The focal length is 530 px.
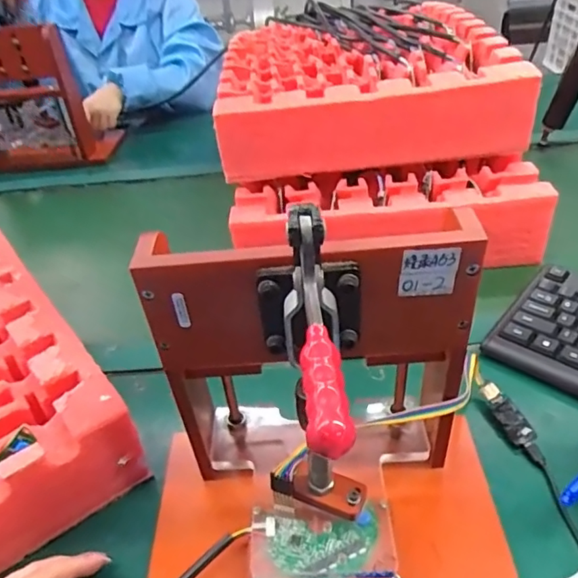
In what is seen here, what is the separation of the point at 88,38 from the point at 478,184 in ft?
3.524

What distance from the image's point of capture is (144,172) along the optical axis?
1.074m

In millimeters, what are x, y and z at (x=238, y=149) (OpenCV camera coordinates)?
(-57, -157, 614)

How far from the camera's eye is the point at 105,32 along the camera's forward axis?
127.9cm

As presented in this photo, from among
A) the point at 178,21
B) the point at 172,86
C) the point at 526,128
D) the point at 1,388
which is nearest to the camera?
the point at 1,388

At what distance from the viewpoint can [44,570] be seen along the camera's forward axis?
0.323 meters

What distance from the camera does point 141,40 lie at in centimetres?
123.8

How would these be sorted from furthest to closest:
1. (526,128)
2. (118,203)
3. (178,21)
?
(178,21)
(118,203)
(526,128)

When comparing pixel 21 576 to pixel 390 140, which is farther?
pixel 390 140

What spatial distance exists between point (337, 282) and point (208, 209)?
783mm

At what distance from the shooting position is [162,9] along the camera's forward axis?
1260 millimetres

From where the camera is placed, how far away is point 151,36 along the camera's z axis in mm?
1246

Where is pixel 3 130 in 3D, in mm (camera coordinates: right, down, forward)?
(-534, -294, 1010)

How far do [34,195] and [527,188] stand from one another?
2.592 ft

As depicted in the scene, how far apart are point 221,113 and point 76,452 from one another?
0.388 metres

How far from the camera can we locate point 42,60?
103.0cm

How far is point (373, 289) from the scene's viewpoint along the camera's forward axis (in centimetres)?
29.7

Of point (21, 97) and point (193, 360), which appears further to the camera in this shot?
point (21, 97)

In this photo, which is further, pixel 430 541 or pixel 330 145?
pixel 330 145

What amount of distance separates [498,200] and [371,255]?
35.5 cm

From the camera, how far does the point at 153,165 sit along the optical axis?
3.570 feet

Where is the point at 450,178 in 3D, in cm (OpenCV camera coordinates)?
(18.7, -12.6, 63.2)

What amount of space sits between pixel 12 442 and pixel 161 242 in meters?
0.187
